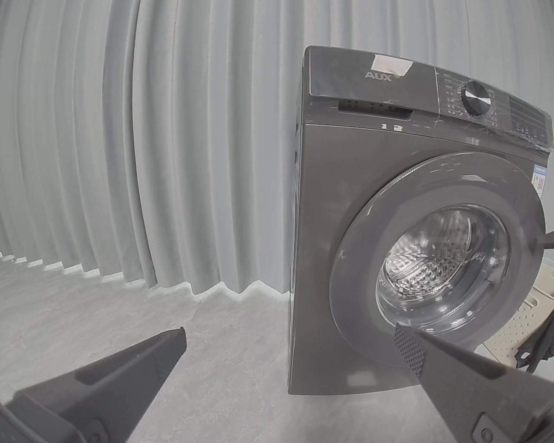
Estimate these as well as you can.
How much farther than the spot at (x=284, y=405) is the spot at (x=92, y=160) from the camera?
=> 300 mm.
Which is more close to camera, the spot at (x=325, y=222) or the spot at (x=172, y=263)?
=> The spot at (x=325, y=222).
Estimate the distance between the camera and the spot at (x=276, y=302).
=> 989 mm.
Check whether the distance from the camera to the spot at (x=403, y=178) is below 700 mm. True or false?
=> True.
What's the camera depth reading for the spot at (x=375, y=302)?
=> 398 mm.
